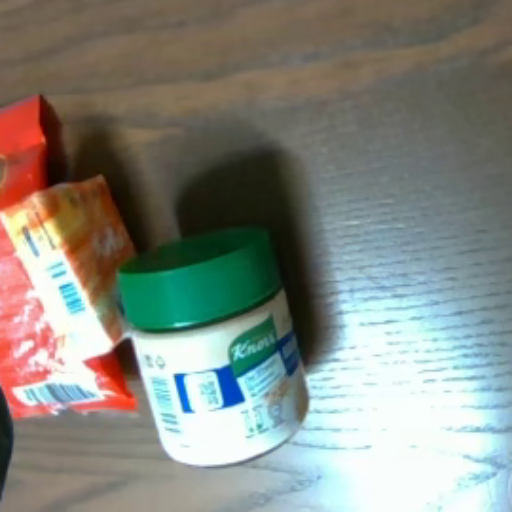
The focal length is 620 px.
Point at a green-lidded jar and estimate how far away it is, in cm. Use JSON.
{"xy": [201, 287], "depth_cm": 23.2}
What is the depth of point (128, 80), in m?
0.290
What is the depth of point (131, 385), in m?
0.324
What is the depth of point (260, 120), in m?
0.276
